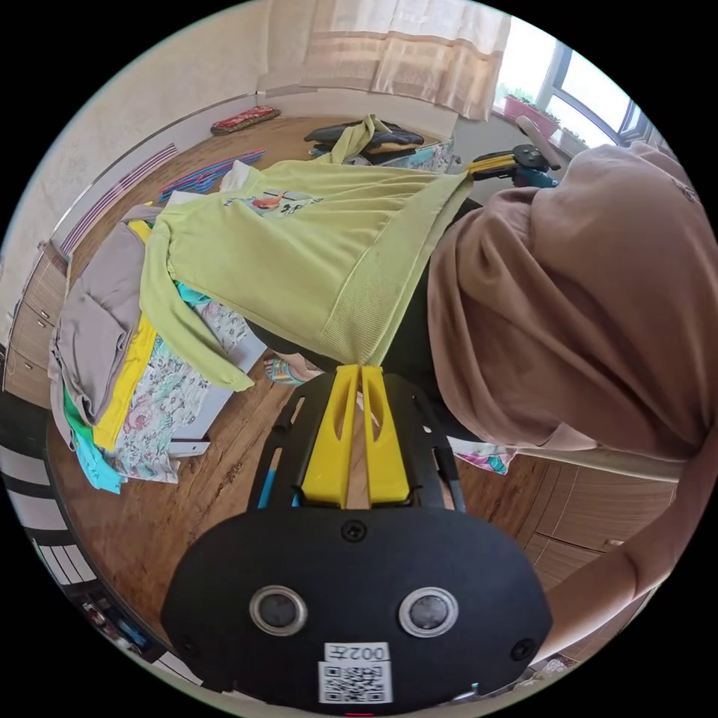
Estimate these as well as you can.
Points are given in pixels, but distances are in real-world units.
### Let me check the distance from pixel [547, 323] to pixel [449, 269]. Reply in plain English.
A string stretched from pixel [547, 323] to pixel [449, 269] would measure 0.108m.

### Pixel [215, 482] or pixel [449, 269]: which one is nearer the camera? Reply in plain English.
Between pixel [215, 482] and pixel [449, 269], the one closer to the camera is pixel [449, 269].

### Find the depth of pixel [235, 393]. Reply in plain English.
The distance between the lens and pixel [235, 393] is 0.758m.

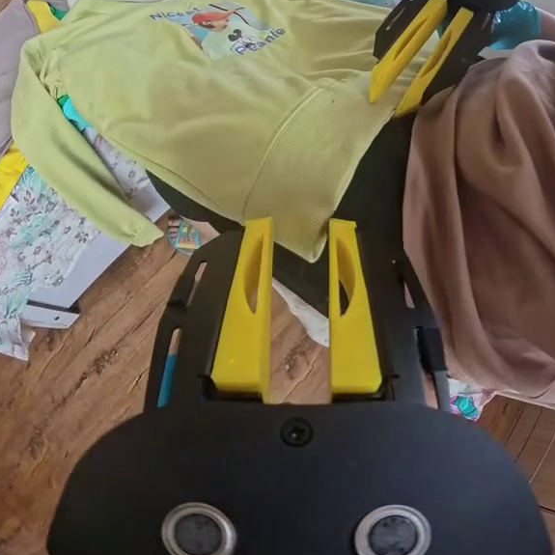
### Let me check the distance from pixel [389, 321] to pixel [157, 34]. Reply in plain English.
A string stretched from pixel [389, 321] to pixel [157, 34] would measure 0.445m.

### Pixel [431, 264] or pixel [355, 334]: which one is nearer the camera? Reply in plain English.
Between pixel [431, 264] and pixel [355, 334], the one closer to the camera is pixel [355, 334].

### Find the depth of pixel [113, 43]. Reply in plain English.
The distance between the lens and pixel [113, 43] is 0.236m.

